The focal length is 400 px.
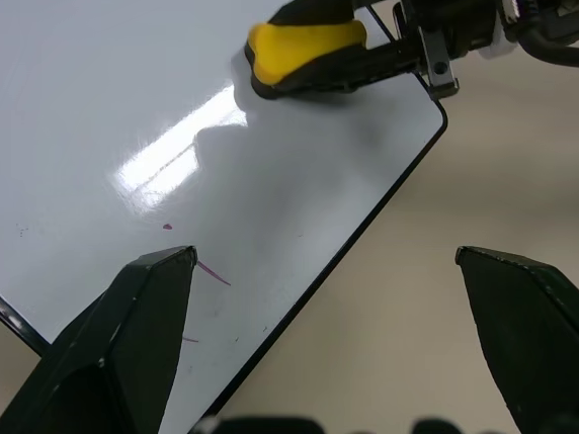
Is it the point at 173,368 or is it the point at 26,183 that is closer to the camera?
the point at 173,368

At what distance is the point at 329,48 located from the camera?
205 mm

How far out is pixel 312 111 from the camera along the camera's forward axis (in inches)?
8.62

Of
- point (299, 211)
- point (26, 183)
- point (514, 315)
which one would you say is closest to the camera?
point (514, 315)

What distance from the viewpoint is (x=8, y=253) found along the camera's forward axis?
5.25 inches

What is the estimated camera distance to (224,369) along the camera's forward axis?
0.155 metres

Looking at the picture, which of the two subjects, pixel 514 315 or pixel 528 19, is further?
pixel 528 19

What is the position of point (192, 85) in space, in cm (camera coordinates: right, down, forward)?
(-4.6, -6.3, 19.1)

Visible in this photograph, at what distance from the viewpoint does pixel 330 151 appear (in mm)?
216

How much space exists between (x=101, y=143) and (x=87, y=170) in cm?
1.3

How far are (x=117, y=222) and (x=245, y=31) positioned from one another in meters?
0.127

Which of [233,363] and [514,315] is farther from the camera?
[233,363]

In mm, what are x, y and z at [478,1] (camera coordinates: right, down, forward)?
(80, -92, 168)

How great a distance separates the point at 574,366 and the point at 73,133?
170mm

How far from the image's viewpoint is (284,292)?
0.588ft

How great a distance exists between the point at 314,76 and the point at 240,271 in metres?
0.099

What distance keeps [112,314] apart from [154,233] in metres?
0.099

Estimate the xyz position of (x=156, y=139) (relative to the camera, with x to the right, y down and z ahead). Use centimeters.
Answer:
(-5.7, -3.3, 17.2)

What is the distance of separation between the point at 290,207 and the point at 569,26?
0.455 ft

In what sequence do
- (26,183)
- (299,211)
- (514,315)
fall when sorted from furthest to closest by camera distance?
(299,211), (26,183), (514,315)

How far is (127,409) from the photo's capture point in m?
0.062

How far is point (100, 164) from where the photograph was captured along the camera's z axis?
0.157 m

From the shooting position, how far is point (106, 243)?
0.492 feet
